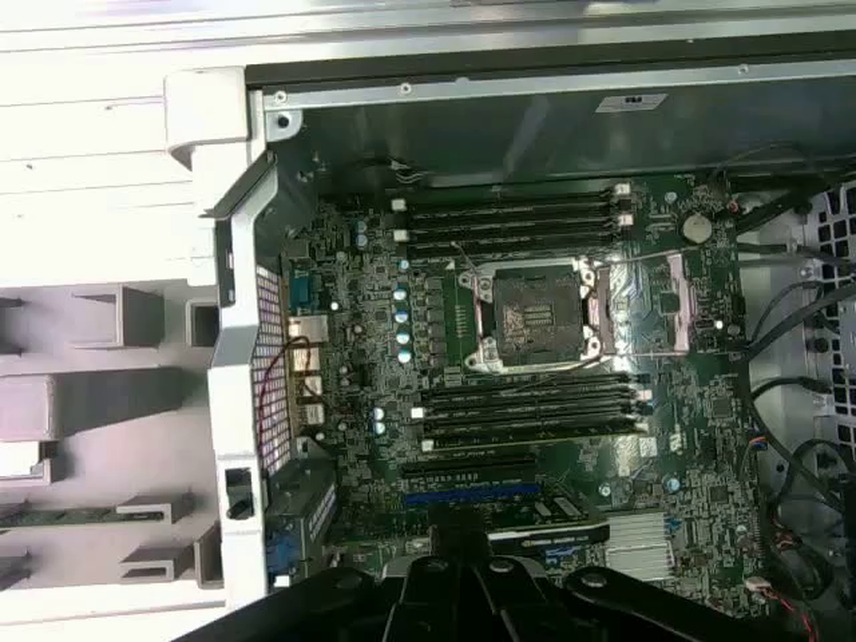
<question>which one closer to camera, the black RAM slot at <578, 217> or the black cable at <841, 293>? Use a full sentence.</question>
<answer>For the black RAM slot at <578, 217> versus the black cable at <841, 293>, closer to the camera is the black cable.</answer>
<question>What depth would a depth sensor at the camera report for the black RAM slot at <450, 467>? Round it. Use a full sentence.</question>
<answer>The z-distance from the camera to the black RAM slot at <450, 467> is 35cm.</answer>
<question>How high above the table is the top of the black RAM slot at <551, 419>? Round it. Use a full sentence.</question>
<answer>The top of the black RAM slot at <551, 419> is 2cm above the table.</answer>
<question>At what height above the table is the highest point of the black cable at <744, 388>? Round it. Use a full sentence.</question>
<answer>The top of the black cable at <744, 388> is 3cm above the table.</answer>
